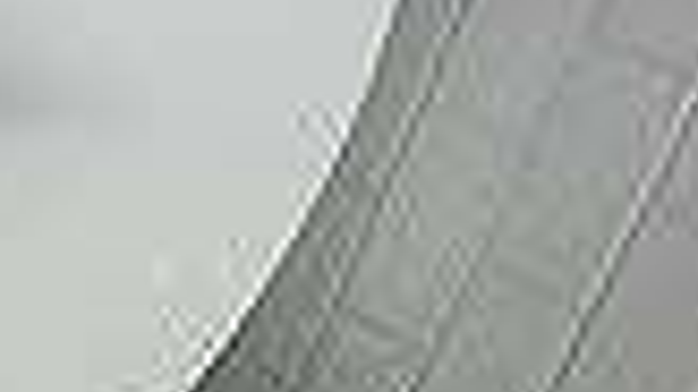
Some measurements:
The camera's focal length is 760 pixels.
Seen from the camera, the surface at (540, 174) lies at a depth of 447 millimetres.
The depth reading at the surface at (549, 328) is 448 millimetres.
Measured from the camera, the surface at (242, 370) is 546 millimetres away.
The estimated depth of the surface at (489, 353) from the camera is 464 millimetres.
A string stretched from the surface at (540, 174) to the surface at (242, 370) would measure 252 millimetres.
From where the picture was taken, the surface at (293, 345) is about 526 millimetres away.
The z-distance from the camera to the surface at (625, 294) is 428 millimetres.
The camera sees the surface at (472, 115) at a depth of 465 millimetres.
